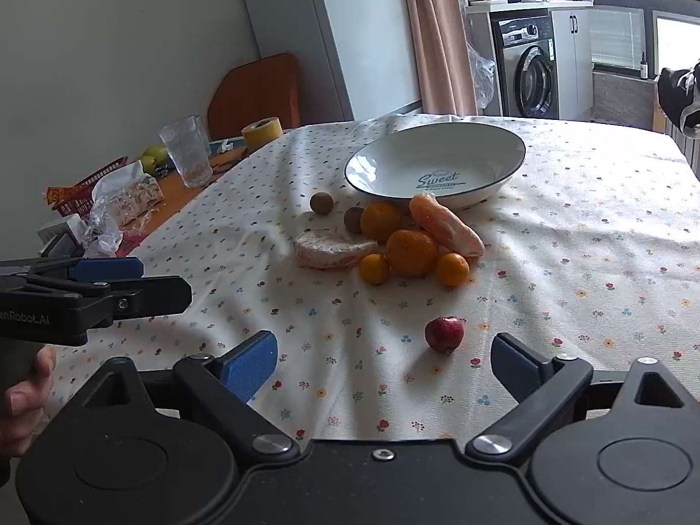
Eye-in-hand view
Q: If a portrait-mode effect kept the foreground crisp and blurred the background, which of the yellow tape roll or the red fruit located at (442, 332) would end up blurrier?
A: The yellow tape roll
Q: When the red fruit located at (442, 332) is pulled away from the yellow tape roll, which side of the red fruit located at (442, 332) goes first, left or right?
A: Right
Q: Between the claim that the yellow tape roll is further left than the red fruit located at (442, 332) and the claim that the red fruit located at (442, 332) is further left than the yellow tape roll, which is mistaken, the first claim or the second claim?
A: The second claim
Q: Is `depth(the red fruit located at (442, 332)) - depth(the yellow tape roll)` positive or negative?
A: Negative
